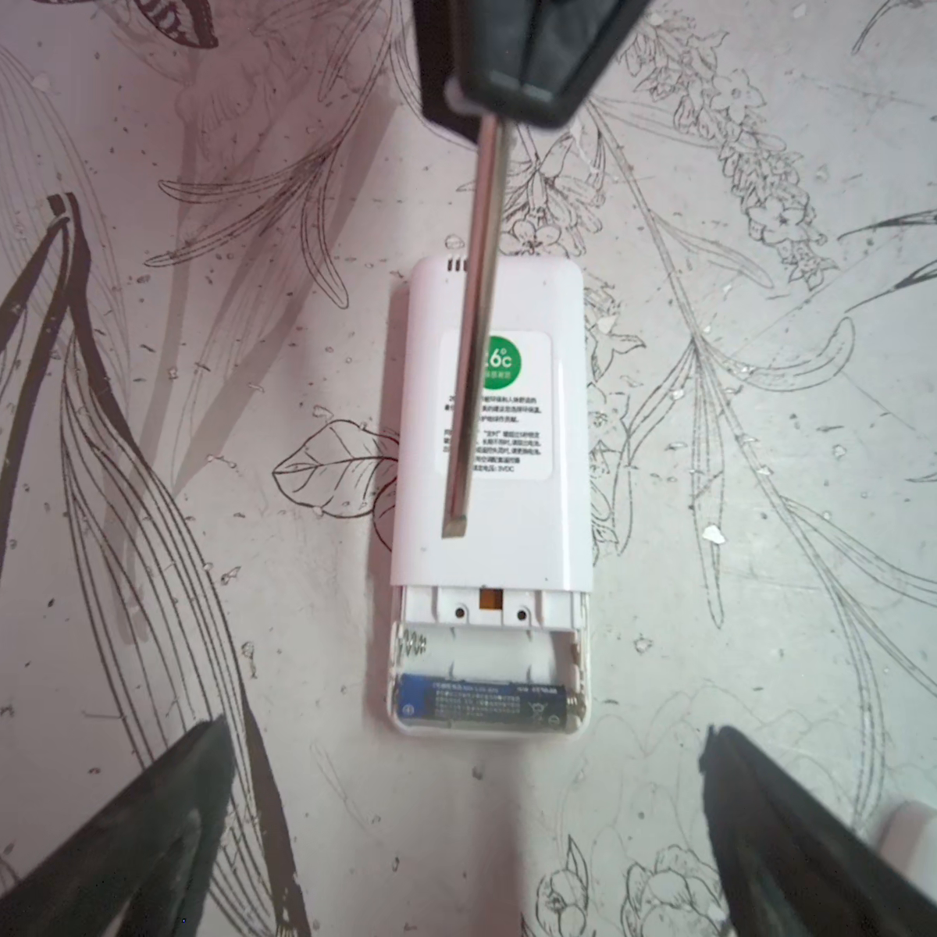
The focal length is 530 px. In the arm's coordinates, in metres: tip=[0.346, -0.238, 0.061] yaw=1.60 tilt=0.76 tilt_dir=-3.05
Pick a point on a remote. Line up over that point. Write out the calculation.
Remote: at (498, 519)
Where the gripper would land: (467, 725)
Error right in the picture ≈ 0.009 m
Error up in the picture ≈ 0.048 m
Picture right, in the arm's axes = (cos(yaw), sin(yaw)) = (cos(1.60), sin(1.60)) = (-0.029, 1.000)
Picture up, in the arm's axes = (-sin(yaw), cos(yaw)) = (-1.000, -0.029)
Move = error right * picture right + error up * picture up = 0.009 * (-0.029, 1.000) + 0.048 * (-1.000, -0.029) = (-0.048, 0.008) m
Goal = tip + move = (0.346, -0.238) + (-0.048, 0.008) = (0.298, -0.230) m
Distance to move = sqrt((-0.048)^2 + 0.008^2) = 0.049 m
Lined up before moving (within 0.02 m)? 0.049 >= 0.02, so no
